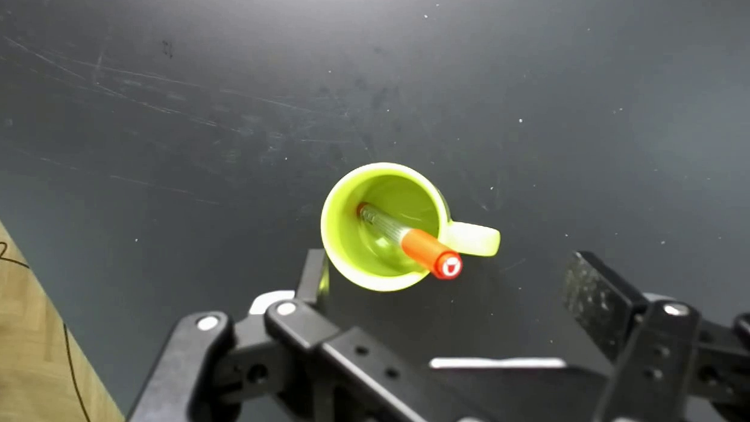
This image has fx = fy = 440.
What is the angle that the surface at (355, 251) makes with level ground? Around 89 degrees
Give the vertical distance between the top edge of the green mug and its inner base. Around 9 cm
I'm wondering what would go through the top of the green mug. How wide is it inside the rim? Around 8 cm
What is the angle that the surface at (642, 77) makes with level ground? Around 0 degrees
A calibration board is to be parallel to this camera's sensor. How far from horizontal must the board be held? Around 12 degrees
